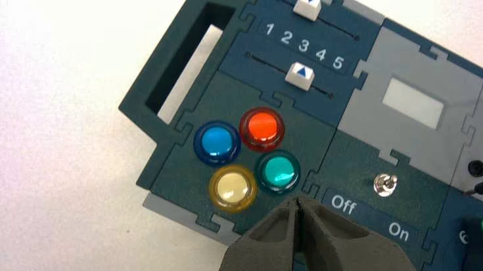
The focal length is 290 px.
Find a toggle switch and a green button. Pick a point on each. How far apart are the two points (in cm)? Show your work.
Toggle switch: pixel (384, 184), depth ~ 20.5 cm
Green button: pixel (278, 170), depth ~ 19.3 cm
Offset across the image ~ 7.7 cm
Depth offset = 20.5 - 19.3 = 1.2 cm
Straight-line distance = sqrt(offset across the image**2 + depth offset**2) = sqrt(7.7**2 + 1.2**2) = 7.8 cm
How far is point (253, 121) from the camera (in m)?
0.196
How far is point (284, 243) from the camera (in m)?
0.087
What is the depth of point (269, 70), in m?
0.212
